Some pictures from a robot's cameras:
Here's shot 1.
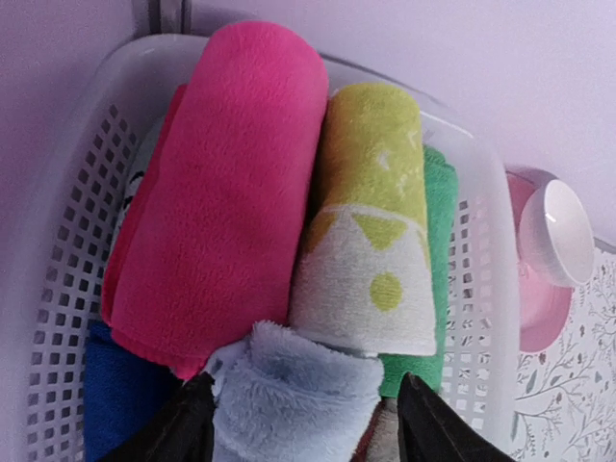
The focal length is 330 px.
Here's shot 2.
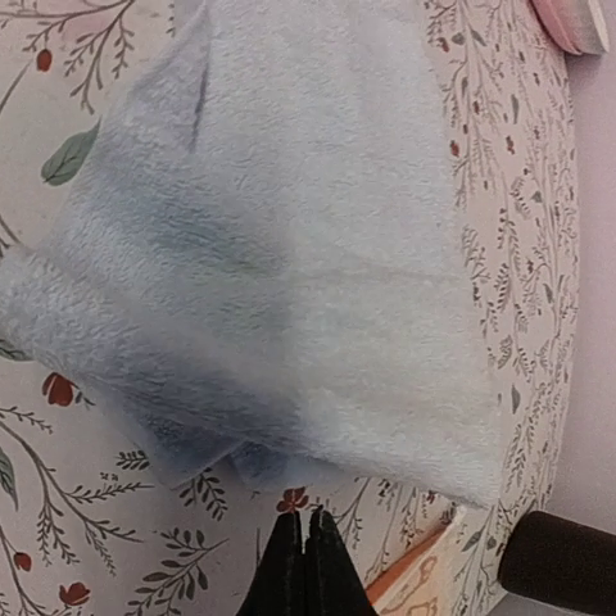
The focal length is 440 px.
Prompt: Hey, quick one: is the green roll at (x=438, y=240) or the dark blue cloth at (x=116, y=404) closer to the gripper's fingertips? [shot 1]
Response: The dark blue cloth

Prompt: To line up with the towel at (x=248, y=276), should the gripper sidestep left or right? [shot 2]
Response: Left

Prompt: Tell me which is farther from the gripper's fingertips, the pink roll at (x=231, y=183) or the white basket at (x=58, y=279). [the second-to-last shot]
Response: The white basket

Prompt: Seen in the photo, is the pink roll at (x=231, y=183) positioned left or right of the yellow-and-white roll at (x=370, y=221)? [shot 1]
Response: Left

